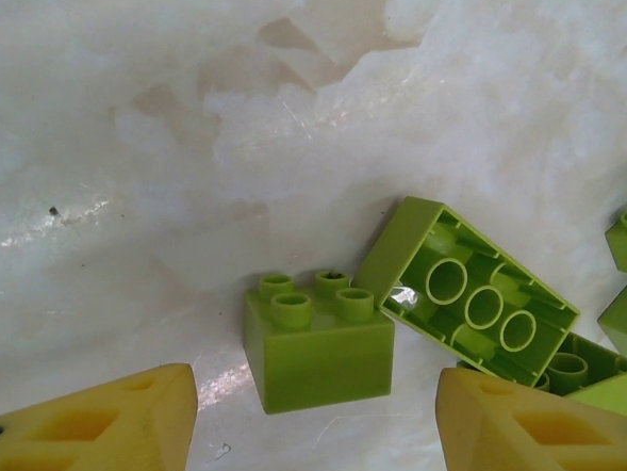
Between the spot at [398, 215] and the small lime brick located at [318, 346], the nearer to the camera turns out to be the small lime brick located at [318, 346].
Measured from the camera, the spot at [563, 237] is 5.9 inches away.
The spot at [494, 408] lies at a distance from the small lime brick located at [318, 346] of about 1.5 inches.
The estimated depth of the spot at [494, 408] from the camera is 2.8 inches.
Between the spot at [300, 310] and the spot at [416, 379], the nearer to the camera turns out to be the spot at [300, 310].
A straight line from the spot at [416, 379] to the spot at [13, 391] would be 4.6 inches long.
